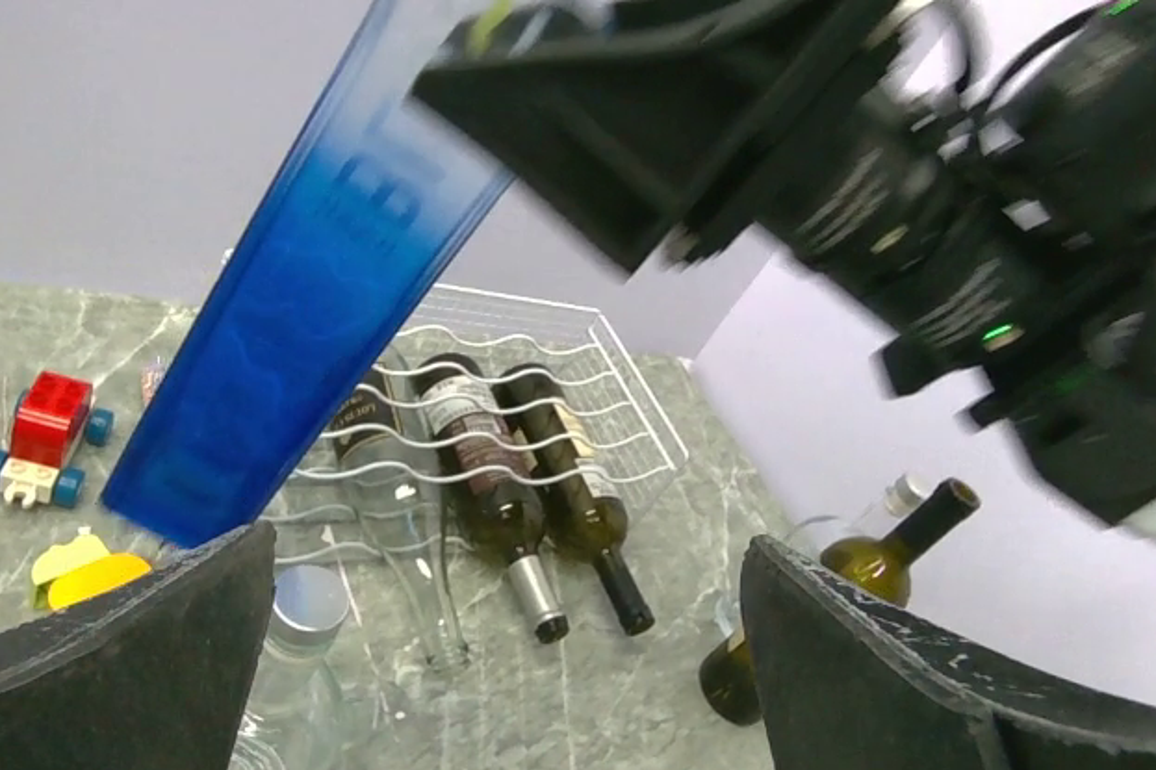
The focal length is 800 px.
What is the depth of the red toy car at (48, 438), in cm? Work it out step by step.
Physical span ≈ 9.0 cm
Endpoints: (18, 501), (76, 381)
Apparent span = √((76 - 18)² + (501 - 381)²) = 133 px
Depth = focal length · physical span / apparent span = 800 · 9.0 / 133 = 54.1 cm
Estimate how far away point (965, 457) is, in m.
0.87
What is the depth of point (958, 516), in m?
0.58
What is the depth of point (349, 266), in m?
0.26
